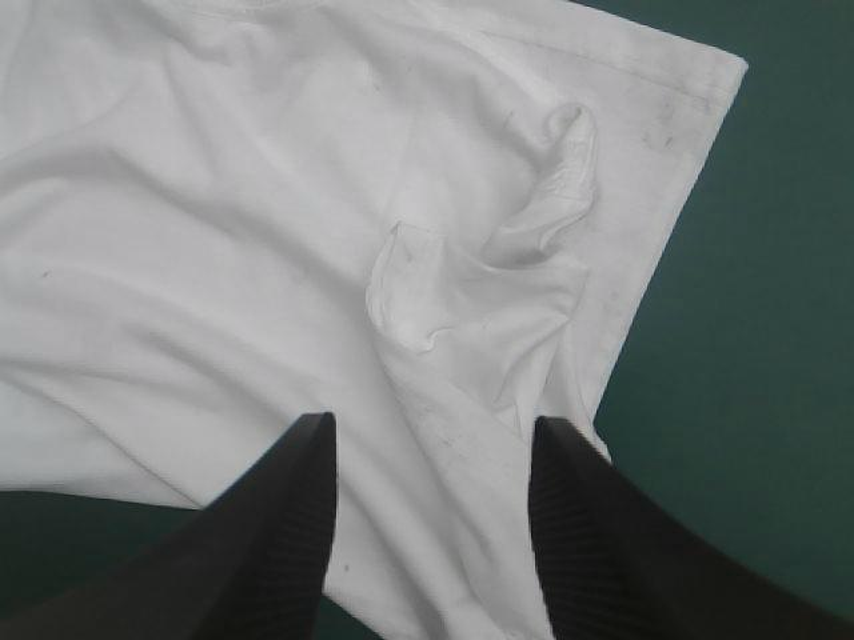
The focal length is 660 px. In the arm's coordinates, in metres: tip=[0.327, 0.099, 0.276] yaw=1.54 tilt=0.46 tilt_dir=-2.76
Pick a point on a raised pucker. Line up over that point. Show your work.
Raised pucker: at (533, 228)
Spot straight below the gripper: (503, 386)
Gap right in the picture ≈ 0.013 m
Gap up in the picture ≈ 0.068 m
Picture right, in the arm's axes = (cos(yaw), sin(yaw)) = (cos(1.54), sin(1.54)) = (0.031, 1.000)
Picture up, in the arm's axes = (-sin(yaw), cos(yaw)) = (-1.000, 0.031)
Move = gap right · picture right + gap up · picture up = 0.013 · (0.031, 1.000) + 0.068 · (-1.000, 0.031) = (-0.068, 0.015) m
Target = tip + move = (0.327, 0.099) + (-0.068, 0.015) = (0.259, 0.114) m
Distance to move = √((-0.068)² + 0.015²) = 0.070 m
Lined up already (within 0.02 m)? 0.070 ≥ 0.02, so no
